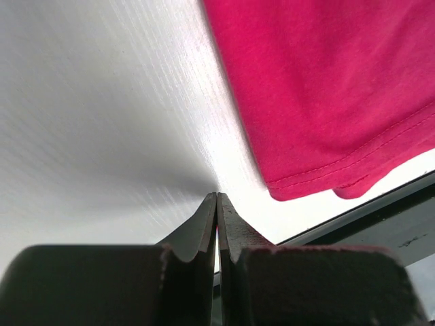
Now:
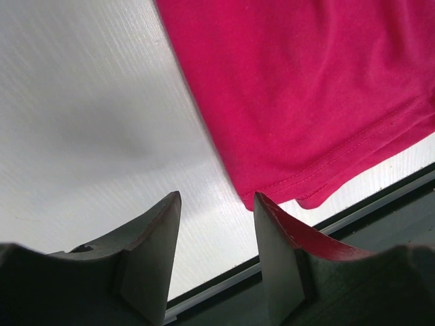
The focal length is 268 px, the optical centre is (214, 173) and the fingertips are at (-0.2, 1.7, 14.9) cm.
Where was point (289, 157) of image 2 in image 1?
[335, 136]
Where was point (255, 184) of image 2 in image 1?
[288, 170]
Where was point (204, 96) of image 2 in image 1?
[234, 45]
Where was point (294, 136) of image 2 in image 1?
[346, 108]
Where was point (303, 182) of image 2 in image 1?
[349, 168]
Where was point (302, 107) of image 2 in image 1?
[365, 67]
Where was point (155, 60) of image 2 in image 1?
out of view
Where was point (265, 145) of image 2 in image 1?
[307, 118]
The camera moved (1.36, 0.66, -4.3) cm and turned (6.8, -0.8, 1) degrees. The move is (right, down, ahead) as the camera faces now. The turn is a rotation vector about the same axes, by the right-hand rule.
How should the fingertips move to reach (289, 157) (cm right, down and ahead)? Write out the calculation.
Match in image 1: (335, 136)
Lens distortion: small
With the camera's turn undone = (335, 136) rotated by (-6.8, 0.8, -1) degrees = (338, 166)
Shift in x = 338 - 289 = 49 px
Pixels from centre = 338 - 214 = 124 px
Depth = (focal length * move right - pixels from centre * move ahead) / shift = (268 * 1.36 - 124 * (-4.3)) / 49 = (364.48 - (-533.2)) / 49 = 897.68 / 49 = 18.3 cm
Right of the camera = (x - centre x) * depth / focal length = (289 - 214) * 18.3 / 268 = 5.1 cm
Down from the camera = (y - centre y) * depth / focal length = (157 - 173) * 18.3 / 268 = -1.1 cm
Offset = (right, down, depth) - fingertips = (5.1, -1.1, 18.3) - (-0.2, 1.7, 14.9) = (5.3, -2.8, 3.4) cm
Between the fingers? no
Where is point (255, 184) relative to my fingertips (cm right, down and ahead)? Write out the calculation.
Match in image 1: (288, 170)
Lens distortion: small
With the camera's turn undone = (288, 170) rotated by (-6.8, 0.8, -1) degrees = (293, 201)
Shift in x = 293 - 255 = 38 px
Pixels from centre = 293 - 214 = 79 px
Depth = (focal length * move right - pixels from centre * move ahead) / shift = (268 * 1.36 - 79 * (-4.3)) / 38 = (364.48 - (-339.7)) / 38 = 704.18 / 38 = 18.5 cm
Right of the camera = (x - centre x) * depth / focal length = (255 - 214) * 18.5 / 268 = 2.8 cm
Down from the camera = (y - centre y) * depth / focal length = (184 - 173) * 18.5 / 268 = 0.8 cm
Offset = (right, down, depth) - fingertips = (2.8, 0.8, 18.5) - (-0.2, 1.7, 14.9) = (3.0, -0.9, 3.6) cm
Between the fingers? no
